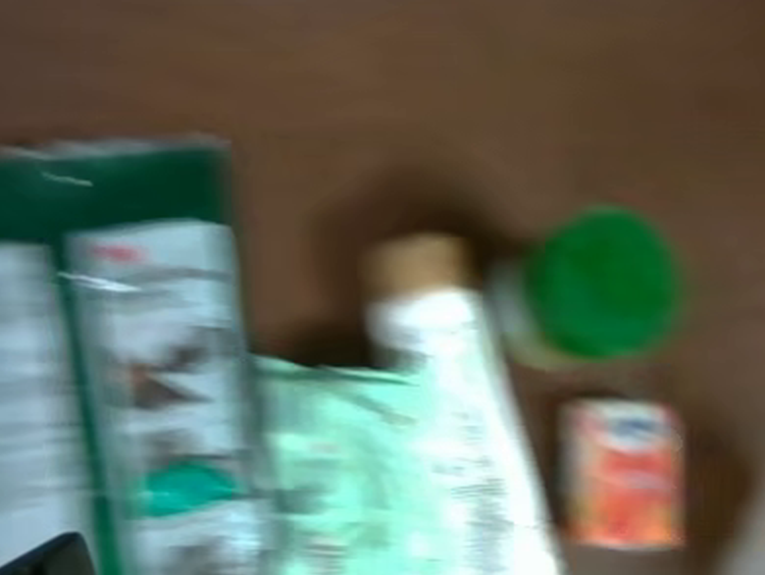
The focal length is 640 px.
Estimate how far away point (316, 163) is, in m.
0.342
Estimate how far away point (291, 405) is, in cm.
29.1
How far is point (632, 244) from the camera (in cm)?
28.6
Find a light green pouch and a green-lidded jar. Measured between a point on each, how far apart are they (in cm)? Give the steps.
Light green pouch: at (344, 415), depth ≈ 28.6 cm
Green-lidded jar: at (587, 299), depth ≈ 27.8 cm
Offset in the image plane ≈ 11.9 cm
Depth offset = 28.6 − 27.8 = 0.8 cm
Straight-line distance = √(offset in the image plane² + depth offset²) = √(11.9² + 0.8²) = 11.9 cm
